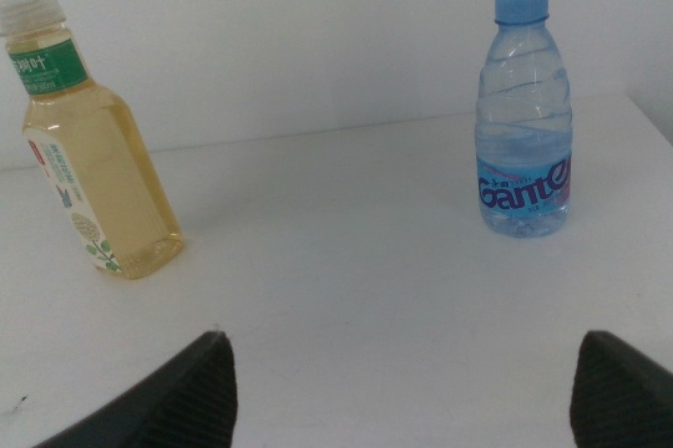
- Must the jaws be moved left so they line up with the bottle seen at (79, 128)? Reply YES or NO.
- YES
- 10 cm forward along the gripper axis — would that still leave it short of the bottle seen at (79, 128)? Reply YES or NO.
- YES
